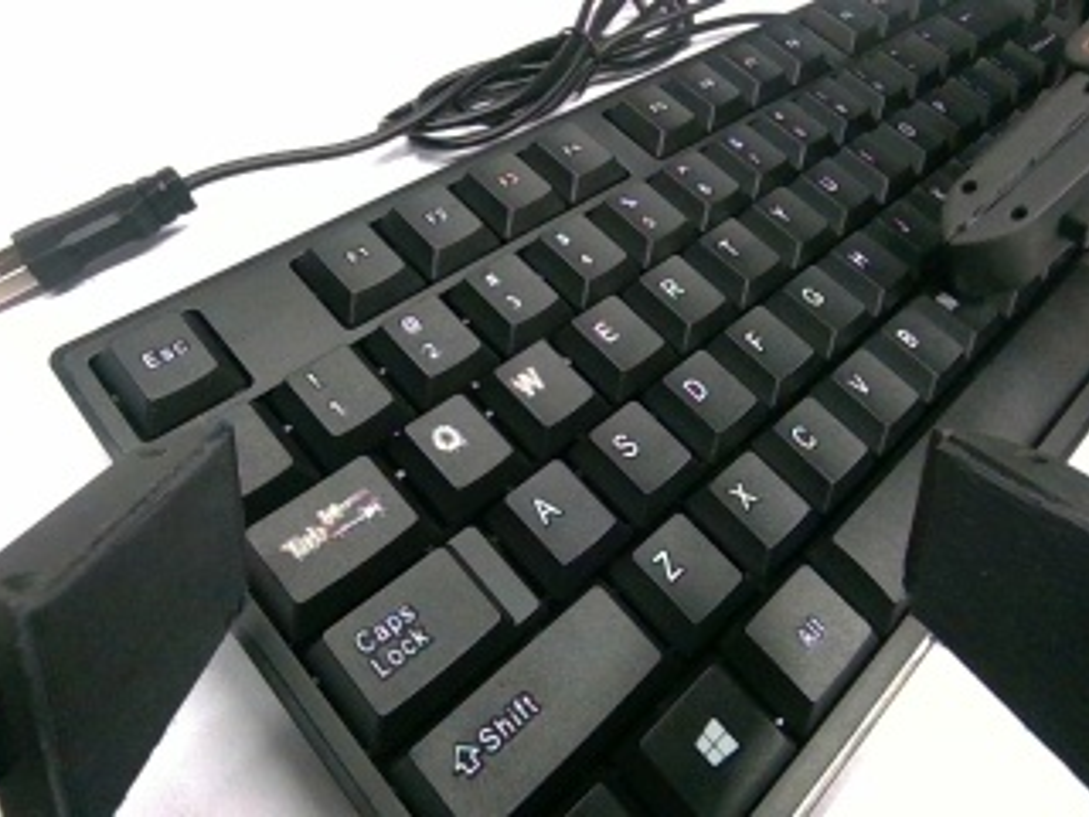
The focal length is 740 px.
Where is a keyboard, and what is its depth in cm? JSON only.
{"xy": [583, 382], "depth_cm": 13.0}
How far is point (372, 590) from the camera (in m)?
0.110
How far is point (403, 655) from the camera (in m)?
0.101
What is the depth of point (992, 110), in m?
0.202
